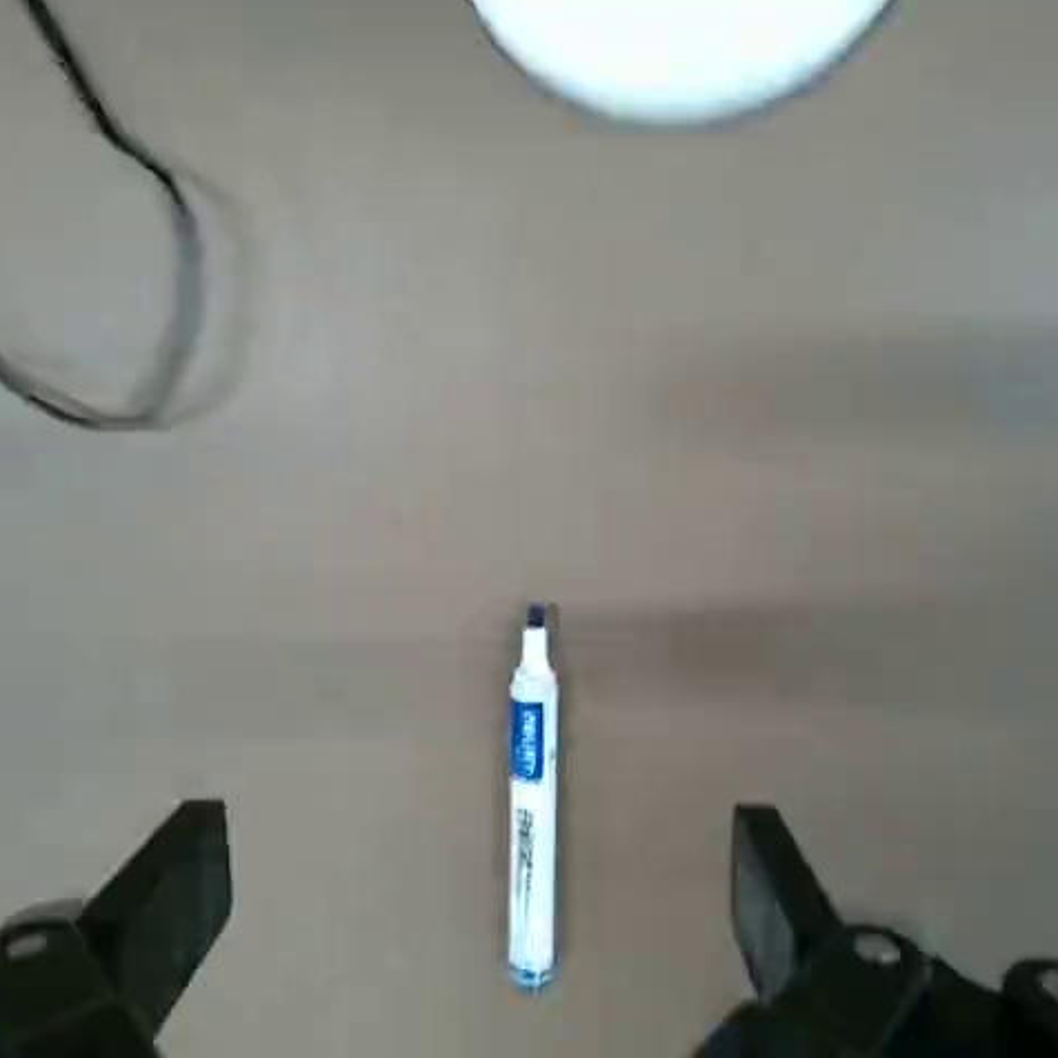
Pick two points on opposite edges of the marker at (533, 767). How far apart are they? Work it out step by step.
True span ≈ 14.3 cm
Edge pixels: (533, 605), (533, 990)
Apparent span = 990 - 605 = 385 px
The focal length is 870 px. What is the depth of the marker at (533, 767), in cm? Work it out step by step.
Depth = focal length × true span / apparent span = 870 × 14.3 / 385 = 32.3 cm
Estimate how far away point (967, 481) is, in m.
0.274
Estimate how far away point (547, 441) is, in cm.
28.9
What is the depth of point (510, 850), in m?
0.318
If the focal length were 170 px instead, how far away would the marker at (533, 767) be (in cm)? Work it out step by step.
Depth = focal length × true span / apparent span = 170 × 14.3 / 385 = 6.3 cm
